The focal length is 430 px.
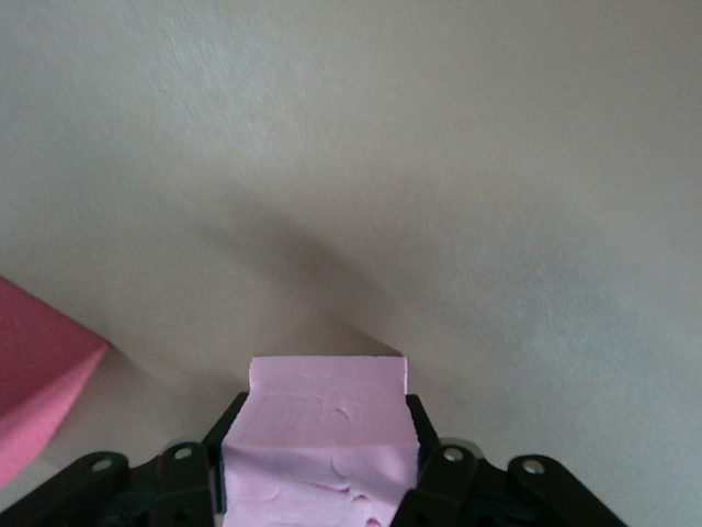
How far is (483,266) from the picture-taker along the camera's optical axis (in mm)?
168

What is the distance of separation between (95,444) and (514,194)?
201 mm

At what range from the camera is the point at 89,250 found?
161mm

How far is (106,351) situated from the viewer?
17.1 centimetres

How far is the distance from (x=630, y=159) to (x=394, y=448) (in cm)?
13.7

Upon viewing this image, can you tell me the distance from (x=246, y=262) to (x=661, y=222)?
6.45 inches

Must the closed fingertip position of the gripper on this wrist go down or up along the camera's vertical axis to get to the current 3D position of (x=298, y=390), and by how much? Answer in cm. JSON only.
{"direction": "up", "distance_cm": 1.9}

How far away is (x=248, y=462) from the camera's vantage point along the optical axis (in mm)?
120

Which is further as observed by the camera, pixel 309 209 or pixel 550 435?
pixel 550 435

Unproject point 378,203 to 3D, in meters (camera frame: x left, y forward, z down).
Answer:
(-0.009, 0.161, -0.024)

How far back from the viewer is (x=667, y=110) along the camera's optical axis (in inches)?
6.16

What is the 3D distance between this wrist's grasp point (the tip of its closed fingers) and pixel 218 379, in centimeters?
5.0

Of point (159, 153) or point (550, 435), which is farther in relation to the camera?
point (550, 435)

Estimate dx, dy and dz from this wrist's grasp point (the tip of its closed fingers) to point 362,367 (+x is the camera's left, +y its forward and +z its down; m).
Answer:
(-0.013, 0.002, -0.024)

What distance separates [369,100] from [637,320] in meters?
0.14

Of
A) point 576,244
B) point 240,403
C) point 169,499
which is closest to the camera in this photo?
point 169,499

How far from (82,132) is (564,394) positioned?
0.710ft

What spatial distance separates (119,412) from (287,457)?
0.320 ft

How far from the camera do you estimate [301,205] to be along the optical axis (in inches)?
6.30

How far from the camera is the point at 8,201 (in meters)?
0.16

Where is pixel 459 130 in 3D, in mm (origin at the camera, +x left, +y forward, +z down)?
(-38, 156, -51)

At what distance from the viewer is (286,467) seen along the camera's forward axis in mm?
122

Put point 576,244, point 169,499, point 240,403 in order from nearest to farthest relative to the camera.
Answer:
point 169,499 → point 240,403 → point 576,244

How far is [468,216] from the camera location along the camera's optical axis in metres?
0.16

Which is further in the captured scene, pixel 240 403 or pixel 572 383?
pixel 572 383

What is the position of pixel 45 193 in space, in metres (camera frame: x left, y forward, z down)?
(0.114, 0.156, -0.028)

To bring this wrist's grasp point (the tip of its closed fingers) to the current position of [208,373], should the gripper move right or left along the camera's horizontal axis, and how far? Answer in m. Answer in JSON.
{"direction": "left", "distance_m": 0.049}
